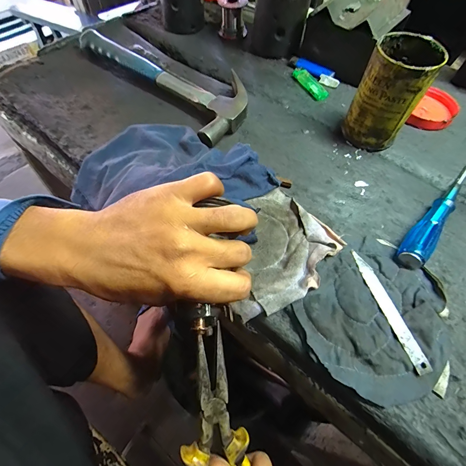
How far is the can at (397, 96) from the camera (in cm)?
35.1
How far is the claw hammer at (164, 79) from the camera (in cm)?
44.5
